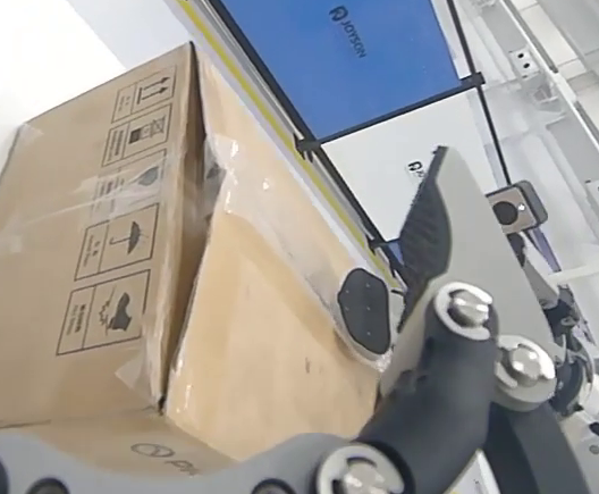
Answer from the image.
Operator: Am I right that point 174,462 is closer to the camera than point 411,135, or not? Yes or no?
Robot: Yes
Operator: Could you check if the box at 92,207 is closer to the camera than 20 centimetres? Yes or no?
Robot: No
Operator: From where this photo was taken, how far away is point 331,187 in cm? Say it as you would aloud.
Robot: Four hundred four centimetres
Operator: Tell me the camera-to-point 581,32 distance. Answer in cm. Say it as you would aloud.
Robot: Five hundred eighty-six centimetres
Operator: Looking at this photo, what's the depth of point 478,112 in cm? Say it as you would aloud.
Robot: Three hundred sixty-six centimetres
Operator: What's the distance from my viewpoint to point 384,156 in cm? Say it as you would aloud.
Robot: Three hundred ninety centimetres
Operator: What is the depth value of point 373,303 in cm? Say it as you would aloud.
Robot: Forty-two centimetres
